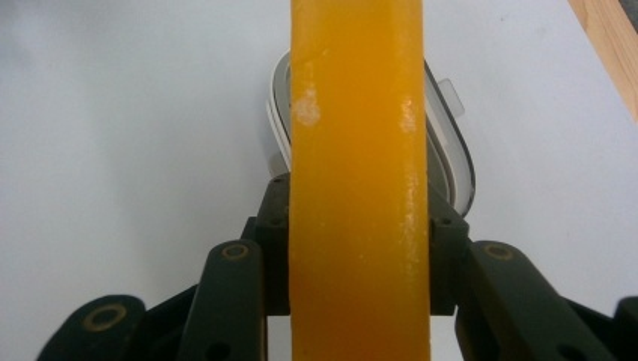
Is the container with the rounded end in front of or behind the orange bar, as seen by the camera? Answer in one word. Behind
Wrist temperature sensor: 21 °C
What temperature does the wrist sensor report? The wrist sensor reports 21 °C.
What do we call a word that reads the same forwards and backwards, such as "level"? A word that reads the same both ways is called a palindrome.
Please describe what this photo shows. A translucent orange bar runs up the middle of the view, with dark gripper parts on both sides of it. Behind it, a rounded grey and clear container rests on a plain white surface. A bit of wood-coloured surface shows in the top right corner.
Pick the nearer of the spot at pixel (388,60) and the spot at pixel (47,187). The spot at pixel (388,60)
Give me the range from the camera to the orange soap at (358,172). Approximately 69 mm
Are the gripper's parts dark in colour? Yes, the gripper's parts are dark.
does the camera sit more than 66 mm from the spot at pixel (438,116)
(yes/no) Yes
